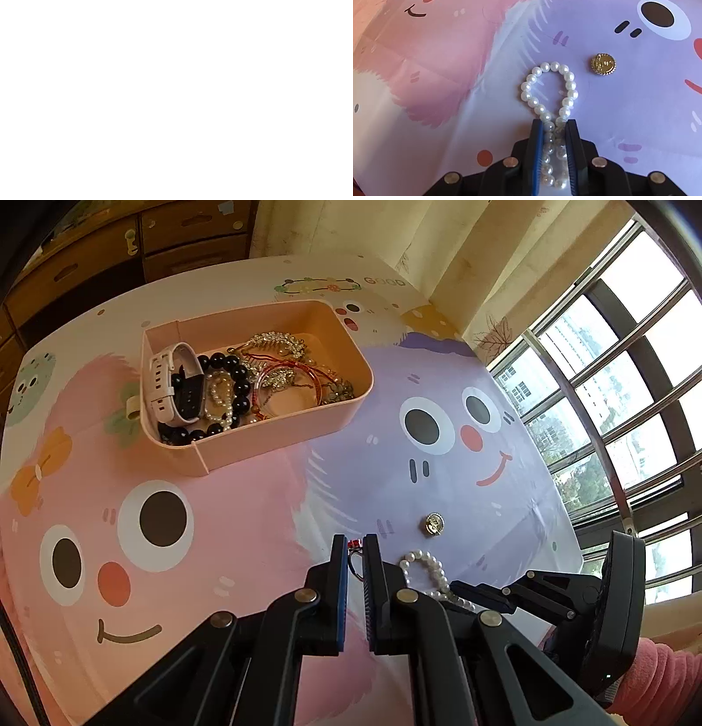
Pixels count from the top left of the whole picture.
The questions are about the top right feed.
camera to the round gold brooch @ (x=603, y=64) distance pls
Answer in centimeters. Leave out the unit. 14.9
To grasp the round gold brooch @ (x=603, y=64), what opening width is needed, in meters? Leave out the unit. 0.021
